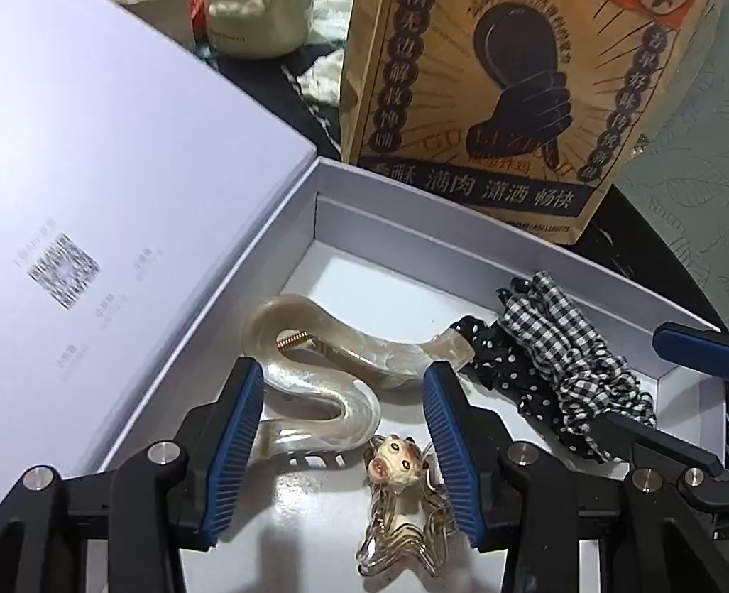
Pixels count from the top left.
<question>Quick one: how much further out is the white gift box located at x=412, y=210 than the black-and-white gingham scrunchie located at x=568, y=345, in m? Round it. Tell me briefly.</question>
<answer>Something like 0.03 meters.</answer>
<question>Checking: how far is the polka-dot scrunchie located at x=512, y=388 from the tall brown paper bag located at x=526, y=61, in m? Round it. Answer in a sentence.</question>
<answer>I get 0.14 meters.</answer>
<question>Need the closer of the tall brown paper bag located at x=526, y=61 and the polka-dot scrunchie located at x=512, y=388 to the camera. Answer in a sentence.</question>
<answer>The tall brown paper bag is closer.</answer>
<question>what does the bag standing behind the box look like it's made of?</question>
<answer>It looks like it's made of paper.</answer>
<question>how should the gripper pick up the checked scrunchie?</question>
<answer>Pinch a bunched fold of the fabric and lift slowly, since it's soft and may be tangled with the dotted one beside it.</answer>
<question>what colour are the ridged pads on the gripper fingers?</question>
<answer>dark blue</answer>
